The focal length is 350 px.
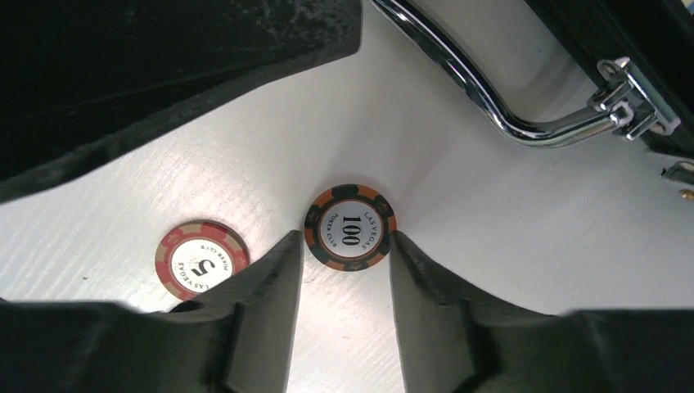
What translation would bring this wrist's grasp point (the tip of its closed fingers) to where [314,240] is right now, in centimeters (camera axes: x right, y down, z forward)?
(-1.4, 0.2, 0.3)

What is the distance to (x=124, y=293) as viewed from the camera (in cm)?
15.8

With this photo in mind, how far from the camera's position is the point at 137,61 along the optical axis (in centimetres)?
5.3

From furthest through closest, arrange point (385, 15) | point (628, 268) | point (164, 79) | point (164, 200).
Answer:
point (628, 268)
point (164, 200)
point (385, 15)
point (164, 79)

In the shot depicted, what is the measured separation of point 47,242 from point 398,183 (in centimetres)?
15.1

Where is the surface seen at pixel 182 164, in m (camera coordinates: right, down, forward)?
(-0.068, -0.013, 0.142)

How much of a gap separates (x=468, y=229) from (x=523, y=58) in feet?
0.241

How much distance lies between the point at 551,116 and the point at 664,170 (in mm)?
48

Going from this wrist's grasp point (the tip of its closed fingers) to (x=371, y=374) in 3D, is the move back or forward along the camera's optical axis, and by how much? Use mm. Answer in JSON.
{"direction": "forward", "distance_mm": 30}

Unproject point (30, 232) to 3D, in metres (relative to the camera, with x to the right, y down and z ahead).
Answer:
(-0.134, 0.015, 0.147)

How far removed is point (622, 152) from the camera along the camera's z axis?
0.151m

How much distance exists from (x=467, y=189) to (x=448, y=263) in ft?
0.117

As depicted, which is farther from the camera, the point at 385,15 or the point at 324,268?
the point at 324,268

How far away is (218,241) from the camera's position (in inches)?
5.91

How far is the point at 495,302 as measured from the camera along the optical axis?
3.04 inches

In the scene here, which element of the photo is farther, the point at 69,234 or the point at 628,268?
the point at 628,268

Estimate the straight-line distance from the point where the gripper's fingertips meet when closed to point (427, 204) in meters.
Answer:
0.038

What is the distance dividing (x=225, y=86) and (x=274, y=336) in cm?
5.8

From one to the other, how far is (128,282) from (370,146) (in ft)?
0.403

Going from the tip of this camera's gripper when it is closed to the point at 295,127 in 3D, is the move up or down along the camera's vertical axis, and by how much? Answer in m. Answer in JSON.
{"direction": "up", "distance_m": 0.044}

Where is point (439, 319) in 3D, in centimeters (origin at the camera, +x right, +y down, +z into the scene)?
(1.7, 2.3, 6.7)

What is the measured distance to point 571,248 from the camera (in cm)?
16.4

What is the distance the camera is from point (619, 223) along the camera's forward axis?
0.529 ft

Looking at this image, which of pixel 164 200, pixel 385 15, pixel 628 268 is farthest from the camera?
pixel 628 268

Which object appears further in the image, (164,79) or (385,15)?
(385,15)

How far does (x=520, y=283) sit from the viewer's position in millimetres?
168

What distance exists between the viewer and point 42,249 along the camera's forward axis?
14.9cm
